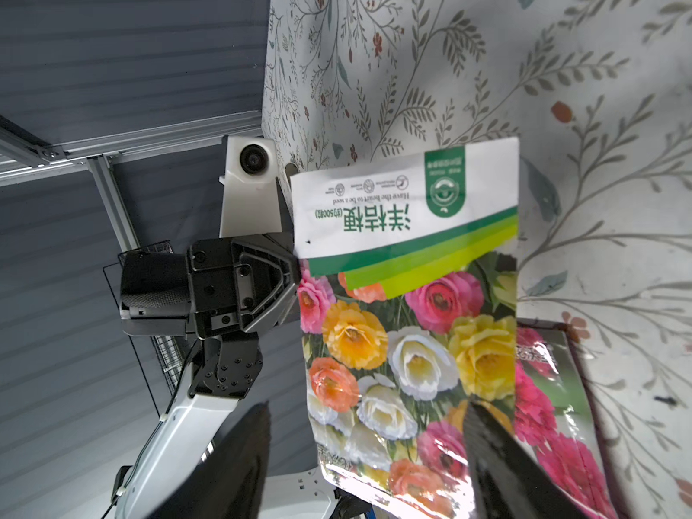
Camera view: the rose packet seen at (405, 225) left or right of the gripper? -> Going by the photo, right.
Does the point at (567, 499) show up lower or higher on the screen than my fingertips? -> In the image, the point at (567, 499) appears lower than the fingertips.
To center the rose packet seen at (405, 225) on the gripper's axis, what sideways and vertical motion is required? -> Move the gripper 0.013 meters to the right and 0.044 meters up.
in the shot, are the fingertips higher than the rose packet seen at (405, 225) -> No.
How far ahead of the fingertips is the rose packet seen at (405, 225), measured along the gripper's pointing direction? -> About 0.051 meters.
